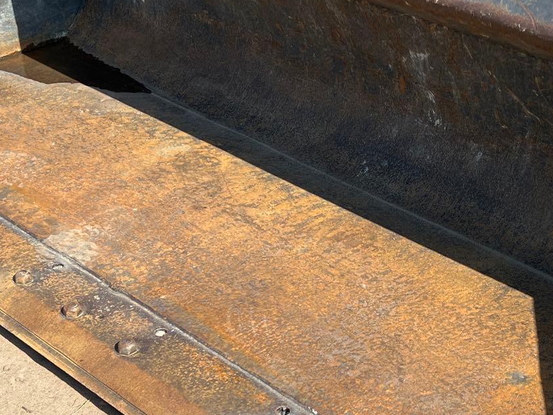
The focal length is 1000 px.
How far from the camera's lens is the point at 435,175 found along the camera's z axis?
2.61 metres

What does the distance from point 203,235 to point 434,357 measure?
757 millimetres

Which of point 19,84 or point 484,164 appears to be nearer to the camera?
point 484,164

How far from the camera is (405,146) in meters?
2.70

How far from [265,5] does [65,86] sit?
809 mm

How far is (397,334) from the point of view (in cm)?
218

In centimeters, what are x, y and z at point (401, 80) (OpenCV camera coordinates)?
(33, -33, 267)

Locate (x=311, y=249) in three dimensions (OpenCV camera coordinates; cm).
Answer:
(9, 11, 249)

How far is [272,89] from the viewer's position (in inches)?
121

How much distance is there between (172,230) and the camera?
2626mm

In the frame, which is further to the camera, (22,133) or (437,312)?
(22,133)

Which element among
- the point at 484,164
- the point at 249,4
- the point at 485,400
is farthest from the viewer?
the point at 249,4

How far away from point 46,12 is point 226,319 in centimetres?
184

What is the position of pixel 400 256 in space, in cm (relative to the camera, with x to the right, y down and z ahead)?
(30, 12, 243)

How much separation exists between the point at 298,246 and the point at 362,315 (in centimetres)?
33

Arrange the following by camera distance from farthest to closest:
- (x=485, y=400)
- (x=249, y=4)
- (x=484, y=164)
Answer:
(x=249, y=4) > (x=484, y=164) > (x=485, y=400)

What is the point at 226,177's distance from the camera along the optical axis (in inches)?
112

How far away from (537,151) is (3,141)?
1595 millimetres

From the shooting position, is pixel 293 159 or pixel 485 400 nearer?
pixel 485 400

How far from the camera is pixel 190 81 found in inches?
130

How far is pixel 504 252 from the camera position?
2.41 meters

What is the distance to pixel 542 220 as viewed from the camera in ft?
7.82

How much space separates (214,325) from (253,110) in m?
1.00
